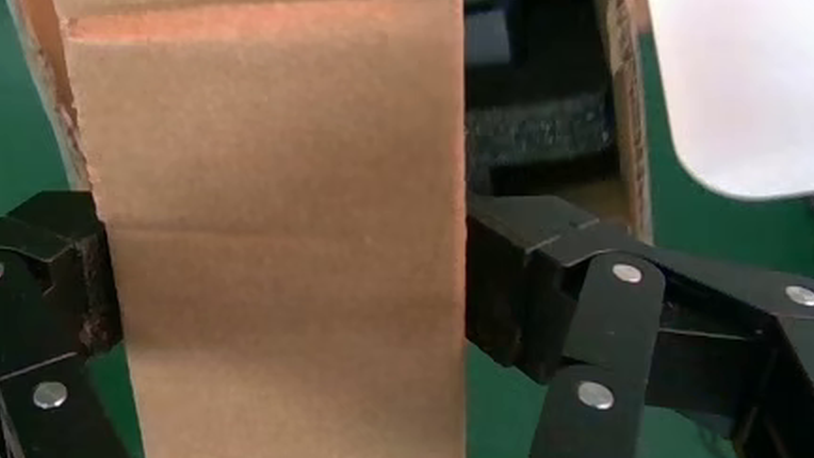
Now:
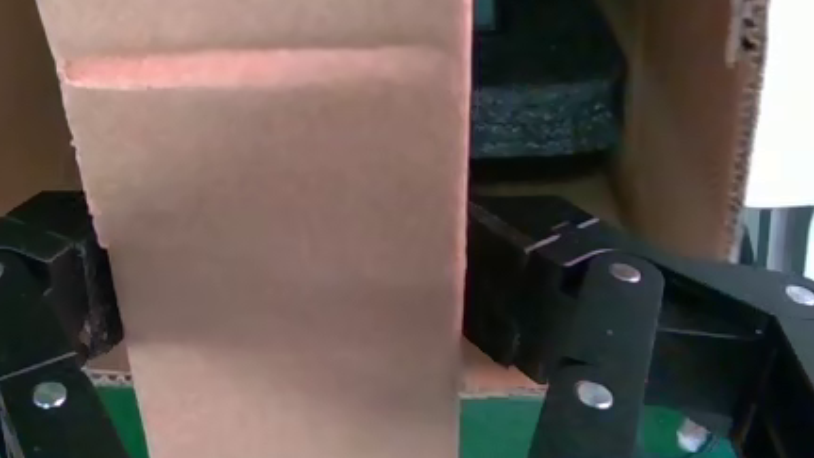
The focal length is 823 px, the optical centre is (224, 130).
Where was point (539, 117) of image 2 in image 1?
[541, 128]
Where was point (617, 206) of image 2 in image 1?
[621, 202]
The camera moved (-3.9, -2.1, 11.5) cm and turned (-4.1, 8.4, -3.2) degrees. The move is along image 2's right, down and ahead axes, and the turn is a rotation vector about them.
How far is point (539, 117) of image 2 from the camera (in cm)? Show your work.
In image 1: (541, 128)
Lens distortion: small
With the camera's turn undone = (541, 128) rotated by (4.1, -8.4, 3.2) degrees = (411, 84)
Shift in x = 411 − 539 = -128 px
Pixels from centre = 411 − 224 = 187 px
Depth = (focal length × move right − pixels from centre × move ahead) / shift = (823 × (-3.9) − 187 × 11.5) / (-128) = (-3209.7 − 2150.5) / (-128) = -5360.2 / (-128) = 41.9 cm
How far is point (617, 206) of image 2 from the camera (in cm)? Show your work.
In image 1: (621, 202)
Lens distortion: small
With the camera's turn undone = (621, 202) rotated by (4.1, -8.4, 3.2) degrees = (477, 158)
Shift in x = 477 − 617 = -140 px
Pixels from centre = 477 − 224 = 253 px
Depth = (focal length × move right − pixels from centre × move ahead) / shift = (823 × (-3.9) − 253 × 11.5) / (-140) = (-3209.7 − 2909.5) / (-140) = -6119.2 / (-140) = 43.7 cm
